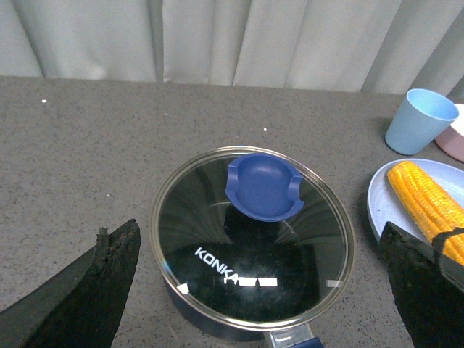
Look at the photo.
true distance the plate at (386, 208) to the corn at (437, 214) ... 0.061 m
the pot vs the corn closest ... the pot
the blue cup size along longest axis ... 0.103 m
